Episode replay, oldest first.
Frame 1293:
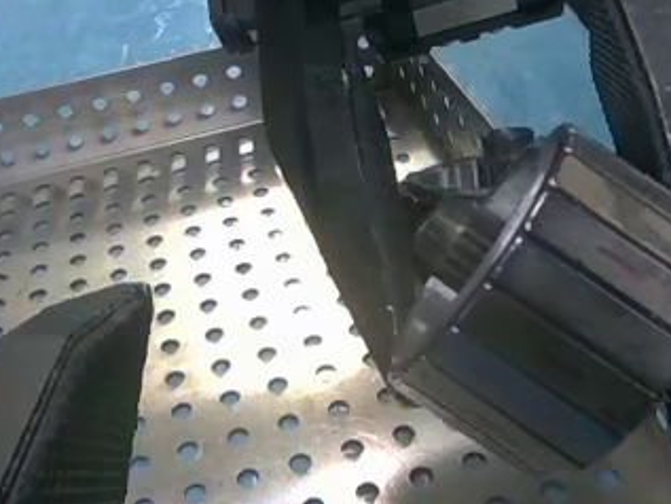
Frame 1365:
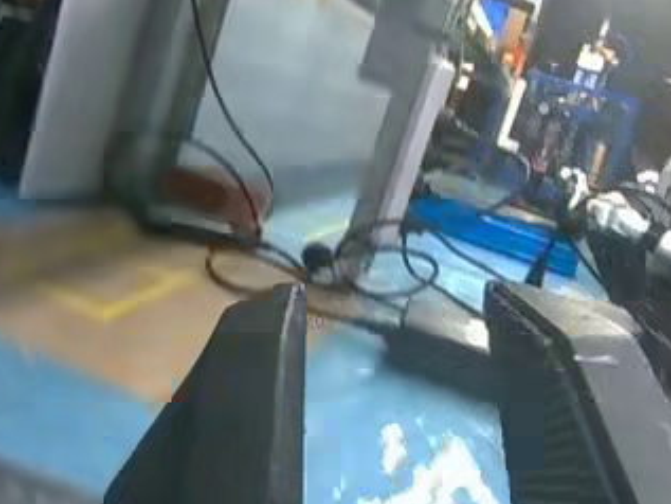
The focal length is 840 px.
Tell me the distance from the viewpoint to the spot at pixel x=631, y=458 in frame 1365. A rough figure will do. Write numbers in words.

six centimetres

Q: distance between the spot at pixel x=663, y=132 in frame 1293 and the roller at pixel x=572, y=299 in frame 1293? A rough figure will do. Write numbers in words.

three centimetres

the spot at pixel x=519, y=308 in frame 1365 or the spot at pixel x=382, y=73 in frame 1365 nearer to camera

the spot at pixel x=519, y=308 in frame 1365

